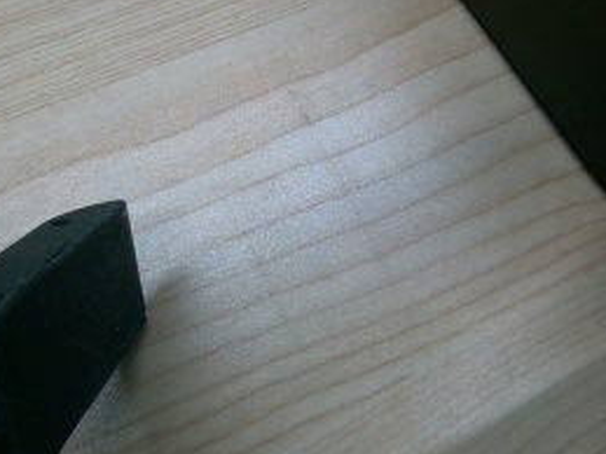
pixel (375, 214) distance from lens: 102 mm.
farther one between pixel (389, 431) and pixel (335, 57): Pixel (335, 57).
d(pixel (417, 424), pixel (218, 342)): 39 mm.
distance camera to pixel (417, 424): 87 mm.
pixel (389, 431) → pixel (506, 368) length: 24 mm.
